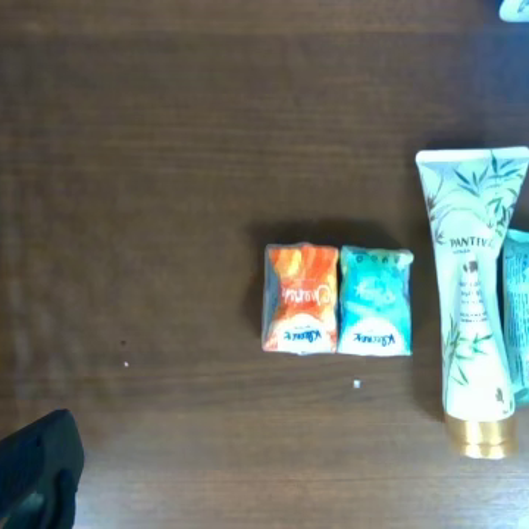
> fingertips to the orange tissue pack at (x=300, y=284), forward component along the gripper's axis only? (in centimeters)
21.7
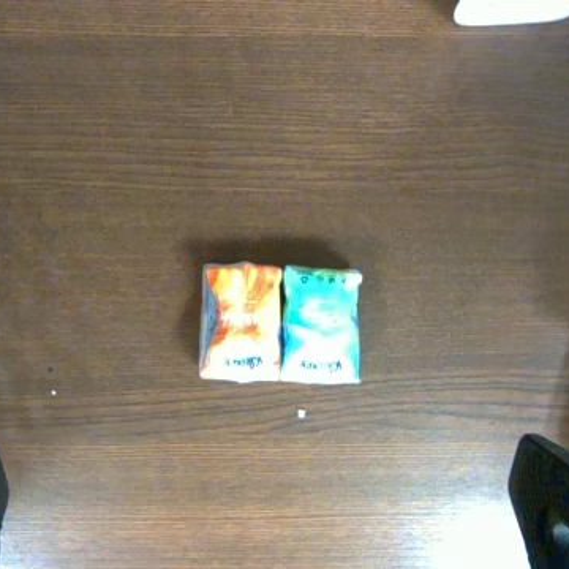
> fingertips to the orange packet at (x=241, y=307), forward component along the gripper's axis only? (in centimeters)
21.7
